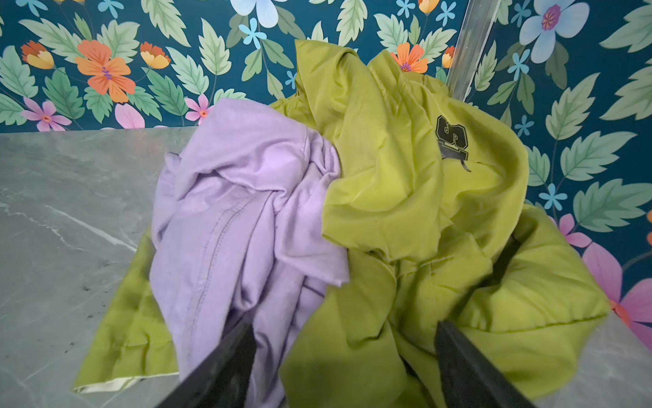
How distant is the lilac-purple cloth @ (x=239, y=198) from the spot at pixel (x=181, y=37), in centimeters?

33.9 centimeters.

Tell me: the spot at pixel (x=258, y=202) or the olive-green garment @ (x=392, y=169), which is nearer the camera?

The olive-green garment @ (x=392, y=169).

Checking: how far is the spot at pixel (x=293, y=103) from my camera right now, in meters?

0.280 meters.

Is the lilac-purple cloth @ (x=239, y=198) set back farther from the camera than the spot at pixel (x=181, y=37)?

No.

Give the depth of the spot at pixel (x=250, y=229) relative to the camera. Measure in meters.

0.165 meters.

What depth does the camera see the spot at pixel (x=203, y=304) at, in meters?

0.139 meters.

